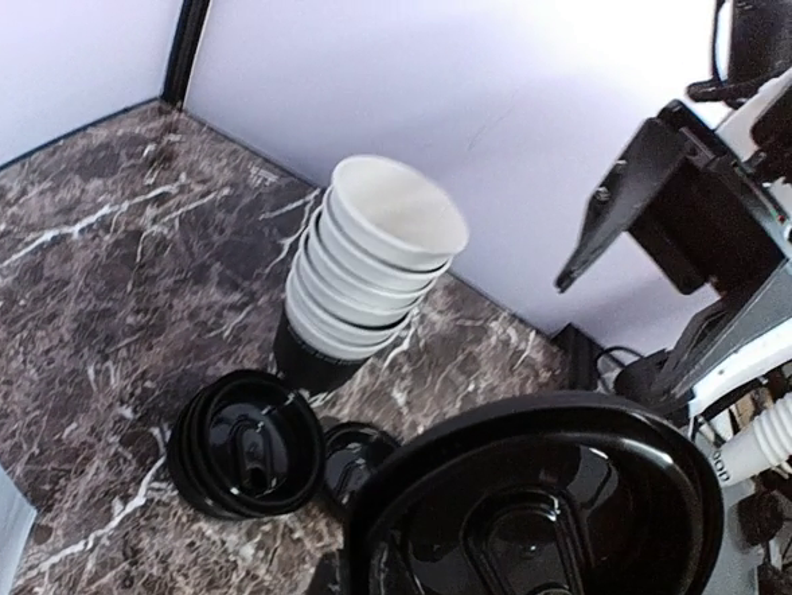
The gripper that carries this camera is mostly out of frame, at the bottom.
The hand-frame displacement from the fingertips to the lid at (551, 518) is 1.7 inches to the right, 0.3 inches up and 0.2 inches forward.
